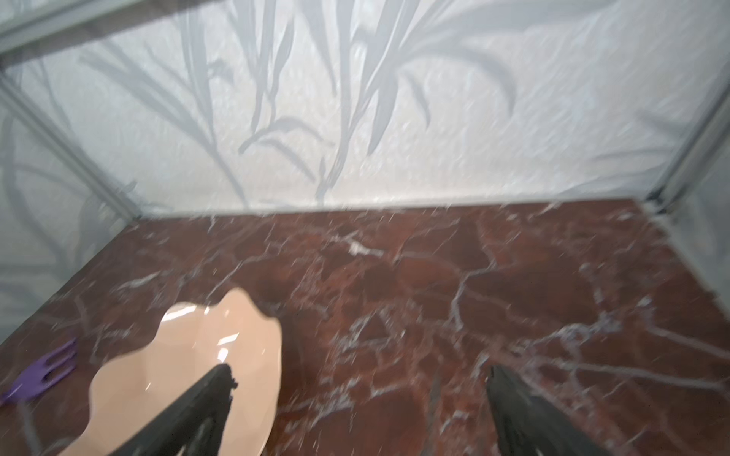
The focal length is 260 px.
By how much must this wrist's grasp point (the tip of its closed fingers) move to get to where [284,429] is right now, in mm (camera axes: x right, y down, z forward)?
(-79, 162, 197)

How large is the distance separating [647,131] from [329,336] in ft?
1.76

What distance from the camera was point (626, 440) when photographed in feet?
0.75

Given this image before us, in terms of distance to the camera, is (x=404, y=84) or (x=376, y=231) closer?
(x=404, y=84)

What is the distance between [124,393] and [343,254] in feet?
1.10

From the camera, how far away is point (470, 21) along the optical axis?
13.33 inches

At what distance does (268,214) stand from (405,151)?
1.072 ft

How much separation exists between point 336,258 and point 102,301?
0.48m

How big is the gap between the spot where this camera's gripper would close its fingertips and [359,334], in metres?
0.27

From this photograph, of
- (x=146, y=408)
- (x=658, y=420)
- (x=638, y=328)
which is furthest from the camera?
(x=146, y=408)

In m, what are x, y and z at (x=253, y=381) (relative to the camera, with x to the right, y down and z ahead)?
(-0.127, 0.177, 0.320)

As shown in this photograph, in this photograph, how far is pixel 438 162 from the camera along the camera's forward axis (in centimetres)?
47.3

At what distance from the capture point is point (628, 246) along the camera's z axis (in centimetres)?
34.6

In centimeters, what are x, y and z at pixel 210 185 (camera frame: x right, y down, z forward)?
(-35.5, -10.0, 63.0)

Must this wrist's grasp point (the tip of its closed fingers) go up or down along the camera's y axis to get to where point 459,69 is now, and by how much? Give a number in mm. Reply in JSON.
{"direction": "up", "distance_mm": 269}

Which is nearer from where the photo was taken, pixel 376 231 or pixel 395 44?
pixel 395 44

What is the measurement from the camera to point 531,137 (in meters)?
0.41

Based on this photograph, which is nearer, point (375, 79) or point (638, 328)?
point (638, 328)

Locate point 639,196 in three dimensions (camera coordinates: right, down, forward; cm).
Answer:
(44.2, -4.8, 40.0)

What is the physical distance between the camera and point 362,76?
1.333ft

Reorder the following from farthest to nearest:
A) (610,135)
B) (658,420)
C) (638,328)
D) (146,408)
(610,135) → (146,408) → (638,328) → (658,420)

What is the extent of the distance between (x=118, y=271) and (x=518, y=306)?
0.77 m

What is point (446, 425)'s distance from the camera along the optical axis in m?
0.26

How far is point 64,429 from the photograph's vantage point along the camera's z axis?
351 mm

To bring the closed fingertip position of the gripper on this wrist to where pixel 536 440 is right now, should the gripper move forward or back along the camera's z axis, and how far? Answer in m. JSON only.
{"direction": "back", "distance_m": 0.026}

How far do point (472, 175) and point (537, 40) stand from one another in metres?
0.20

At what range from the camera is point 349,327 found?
357 millimetres
